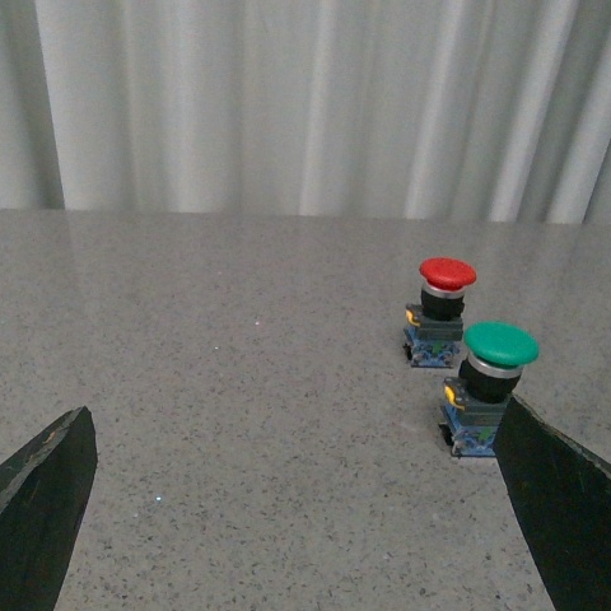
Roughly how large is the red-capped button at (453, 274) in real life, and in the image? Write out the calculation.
Real span ≈ 3.6 cm
Edge pixels: (421, 274), (475, 274)
Span in pixels = 475 - 421 = 54 px
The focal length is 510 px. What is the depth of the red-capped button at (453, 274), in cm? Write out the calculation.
Distance from the camera = focal length · real span / span in pixels = 510 · 3.6 / 54 = 34.0 cm
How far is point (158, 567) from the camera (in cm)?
23.5
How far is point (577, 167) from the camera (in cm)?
63.9
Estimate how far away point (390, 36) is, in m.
0.589
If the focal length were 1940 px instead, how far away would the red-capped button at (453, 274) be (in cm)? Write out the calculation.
Distance from the camera = focal length · real span / span in pixels = 1940 · 3.6 / 54 = 129.3 cm
